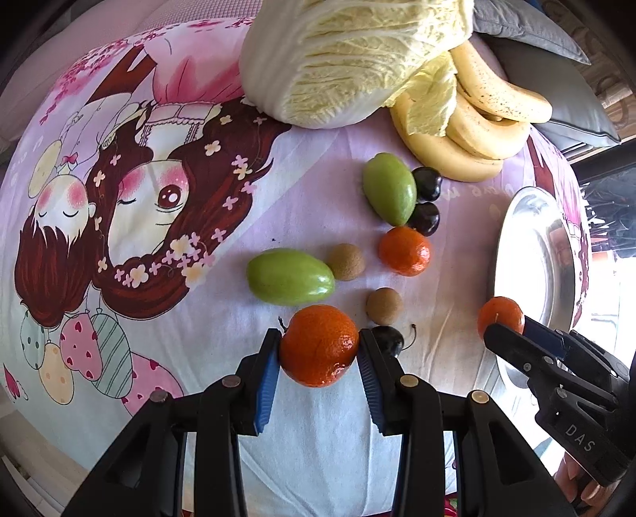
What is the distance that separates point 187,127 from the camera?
0.15m

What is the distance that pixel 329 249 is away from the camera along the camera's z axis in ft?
0.57

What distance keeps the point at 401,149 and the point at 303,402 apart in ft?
0.73

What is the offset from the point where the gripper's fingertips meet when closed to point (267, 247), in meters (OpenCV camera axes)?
(-0.034, -0.053, 0.037)

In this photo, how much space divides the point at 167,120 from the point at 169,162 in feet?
0.15

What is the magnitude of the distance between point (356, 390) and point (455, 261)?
0.14 meters

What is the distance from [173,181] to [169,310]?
0.314 feet

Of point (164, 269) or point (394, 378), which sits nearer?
point (394, 378)

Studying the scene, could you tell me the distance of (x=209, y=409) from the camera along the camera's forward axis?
62 millimetres

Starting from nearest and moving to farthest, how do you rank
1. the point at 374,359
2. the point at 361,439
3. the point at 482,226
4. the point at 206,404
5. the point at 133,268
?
the point at 206,404
the point at 374,359
the point at 133,268
the point at 361,439
the point at 482,226

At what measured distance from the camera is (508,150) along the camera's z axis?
154 millimetres

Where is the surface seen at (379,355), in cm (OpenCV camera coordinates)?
(2.6, 3.4, 9.5)

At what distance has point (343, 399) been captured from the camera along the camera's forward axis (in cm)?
16.9

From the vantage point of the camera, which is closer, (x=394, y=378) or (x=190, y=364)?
(x=394, y=378)

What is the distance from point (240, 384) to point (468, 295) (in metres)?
0.20

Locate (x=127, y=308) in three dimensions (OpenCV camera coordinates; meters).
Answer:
(-0.146, 0.026, 0.145)

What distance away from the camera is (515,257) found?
21.0 cm

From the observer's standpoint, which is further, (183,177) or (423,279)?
(423,279)

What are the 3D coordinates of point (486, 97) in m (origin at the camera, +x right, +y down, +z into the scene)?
(0.129, -0.134, 0.114)

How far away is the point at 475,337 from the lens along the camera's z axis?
0.19 metres

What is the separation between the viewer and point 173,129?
152mm

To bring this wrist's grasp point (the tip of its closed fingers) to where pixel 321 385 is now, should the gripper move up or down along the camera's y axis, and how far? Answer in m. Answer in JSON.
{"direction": "down", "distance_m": 0.020}

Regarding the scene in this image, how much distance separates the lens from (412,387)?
7.3 cm

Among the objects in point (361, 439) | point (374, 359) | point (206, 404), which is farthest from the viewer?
point (361, 439)

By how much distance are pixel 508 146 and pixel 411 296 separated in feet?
0.57

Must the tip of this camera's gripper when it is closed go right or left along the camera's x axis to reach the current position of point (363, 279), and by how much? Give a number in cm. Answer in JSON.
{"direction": "right", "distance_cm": 3.4}

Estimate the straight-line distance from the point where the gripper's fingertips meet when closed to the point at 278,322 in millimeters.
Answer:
43
